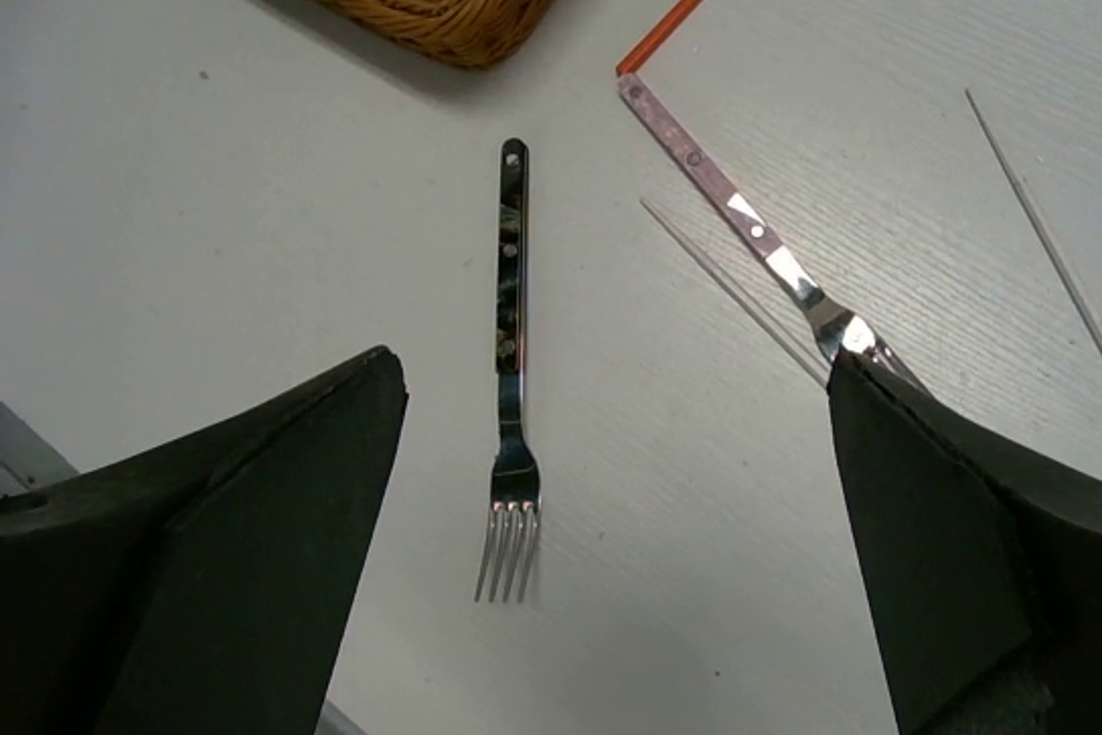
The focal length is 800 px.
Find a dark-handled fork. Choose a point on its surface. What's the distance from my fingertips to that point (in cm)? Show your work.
Where the fingertips would meet: at (615, 369), depth ≈ 14.9 cm
Dark-handled fork: at (515, 476), depth ≈ 36.2 cm
Ahead = object depth - fingertip depth = 36.2 - 14.9 = 21.3 cm
Right of the fingertips ≈ -5.5 cm
Down from the fingertips ≈ 7.3 cm
Distance = sqrt(ahead^2 + right^2 + down^2) = sqrt(21.3^2 + (-5.5)^2 + 7.3^2) = 23.2 cm
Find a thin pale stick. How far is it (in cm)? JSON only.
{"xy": [1090, 320], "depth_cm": 33.1}
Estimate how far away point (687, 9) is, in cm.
39.3
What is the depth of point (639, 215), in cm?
37.9
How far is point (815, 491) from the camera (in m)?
0.340
